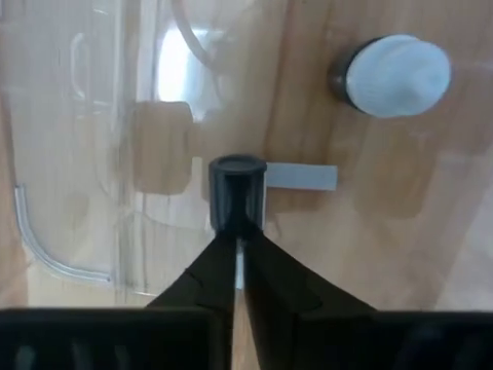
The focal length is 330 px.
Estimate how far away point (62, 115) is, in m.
0.126
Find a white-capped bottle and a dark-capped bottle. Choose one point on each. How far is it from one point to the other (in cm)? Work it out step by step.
White-capped bottle: at (391, 75), depth: about 8.0 cm
Dark-capped bottle: at (236, 189), depth: about 10.0 cm
Difference in the image plane: about 4.6 cm
Depth difference = 10.0 - 8.0 = 2.0 cm
Total distance = sqrt(difference in the image plane^2 + depth difference^2) = sqrt(4.6^2 + 2.0^2) = 5.0 cm
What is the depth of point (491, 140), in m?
0.108
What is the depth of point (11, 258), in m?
0.153
